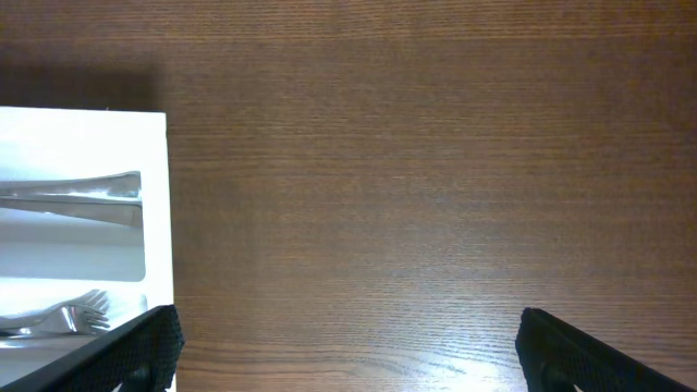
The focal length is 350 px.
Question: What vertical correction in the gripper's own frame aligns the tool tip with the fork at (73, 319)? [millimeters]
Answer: down 142 millimeters

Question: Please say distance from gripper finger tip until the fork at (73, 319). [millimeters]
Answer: 304 millimeters

